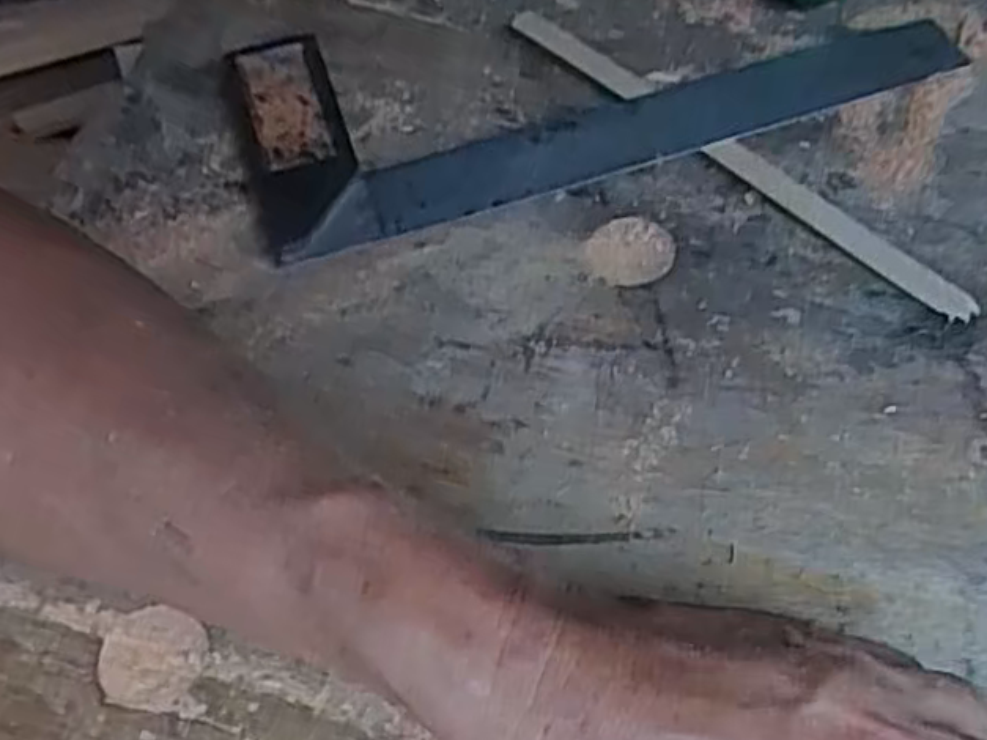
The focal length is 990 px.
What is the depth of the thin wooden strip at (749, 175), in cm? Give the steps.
Opposite edges: (516, 15), (974, 318)
Actual size ≈ 22.6 cm
Apparent size = sqrt((974 - 516)^2 + (318 - 15)^2) = 549 px
Distance from the camera = focal length * actual size / apparent size = 990 * 22.6 / 549 = 40.8 cm
